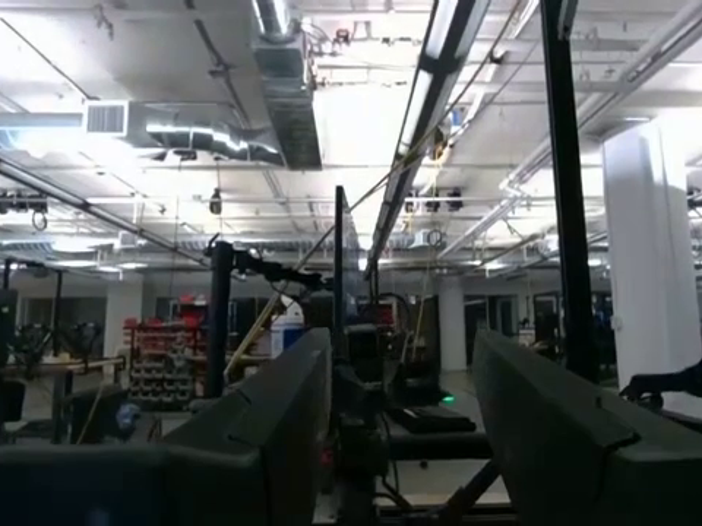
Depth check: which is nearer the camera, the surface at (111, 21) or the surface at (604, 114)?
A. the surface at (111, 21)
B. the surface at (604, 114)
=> A
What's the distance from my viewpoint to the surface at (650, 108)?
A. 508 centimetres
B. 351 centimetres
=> B
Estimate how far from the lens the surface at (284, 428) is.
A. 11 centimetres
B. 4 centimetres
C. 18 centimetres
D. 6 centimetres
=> D
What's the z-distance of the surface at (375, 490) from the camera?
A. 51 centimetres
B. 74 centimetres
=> B
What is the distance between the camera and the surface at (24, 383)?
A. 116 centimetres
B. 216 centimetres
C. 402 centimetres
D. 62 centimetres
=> C
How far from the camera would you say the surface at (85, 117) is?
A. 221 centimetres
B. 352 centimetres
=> B
